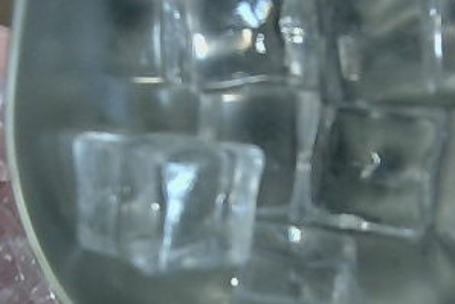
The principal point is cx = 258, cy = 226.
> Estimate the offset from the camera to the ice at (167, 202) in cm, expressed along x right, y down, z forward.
(-1.5, -0.4, 12.0)
